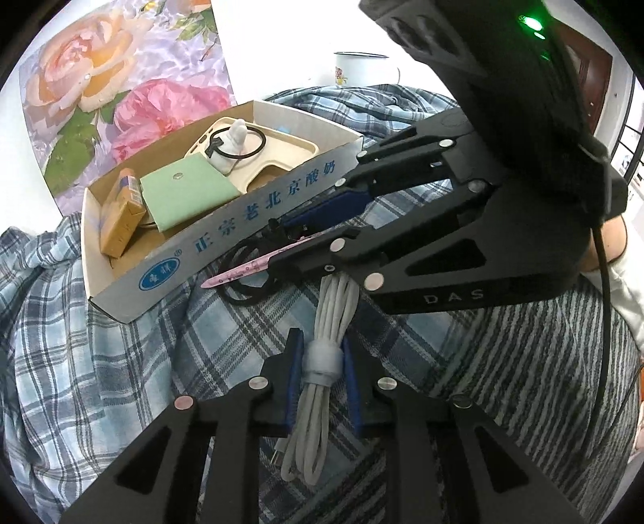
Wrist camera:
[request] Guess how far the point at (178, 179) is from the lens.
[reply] 174 mm
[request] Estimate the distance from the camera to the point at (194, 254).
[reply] 139 mm
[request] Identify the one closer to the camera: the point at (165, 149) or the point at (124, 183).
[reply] The point at (124, 183)
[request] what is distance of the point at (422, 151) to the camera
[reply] 105 mm
